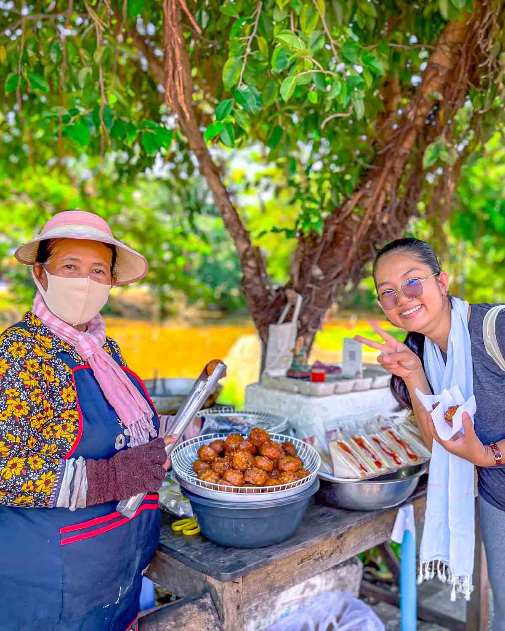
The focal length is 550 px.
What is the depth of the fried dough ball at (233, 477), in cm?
173.6
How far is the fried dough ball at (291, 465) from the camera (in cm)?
181.1
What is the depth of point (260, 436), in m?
1.958
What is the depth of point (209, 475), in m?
1.750
